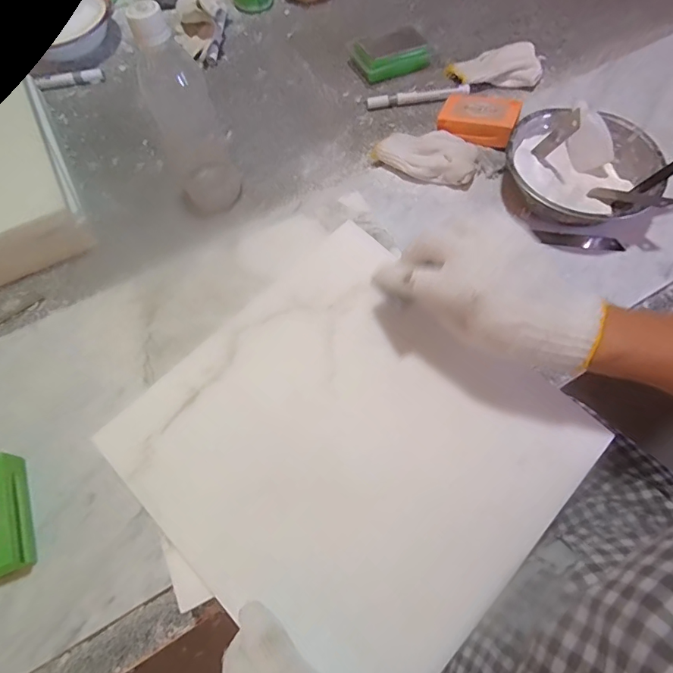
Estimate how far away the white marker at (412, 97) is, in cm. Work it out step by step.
Edges: (365, 104), (470, 90)
Physical span across the line of sight ≈ 14.7 cm
Apparent span = √((470 - 365)² + (104 - 90)²) = 106 px
Focal length ≈ 440 px
Distance from the camera = focal length × physical span / apparent span = 440 × 14.7 / 106 = 61.0 cm
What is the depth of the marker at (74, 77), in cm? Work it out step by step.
Edges: (35, 84), (104, 74)
Physical span across the line of sight ≈ 10.3 cm
Apparent span = √((104 - 35)² + (84 - 74)²) = 70 px
Distance from the camera = focal length × physical span / apparent span = 440 × 10.3 / 70 = 64.7 cm
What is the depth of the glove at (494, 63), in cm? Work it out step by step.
Edges: (446, 72), (534, 46)
Physical span across the line of sight ≈ 12.9 cm
Apparent span = √((534 - 446)² + (72 - 46)²) = 92 px
Distance from the camera = focal length × physical span / apparent span = 440 × 12.9 / 92 = 61.7 cm
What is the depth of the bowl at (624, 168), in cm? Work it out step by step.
Edges: (506, 162), (666, 162)
Physical span across the line of sight ≈ 18.1 cm
Apparent span = 666 - 506 = 160 px
Distance from the camera = focal length × physical span / apparent span = 440 × 18.1 / 160 = 49.8 cm
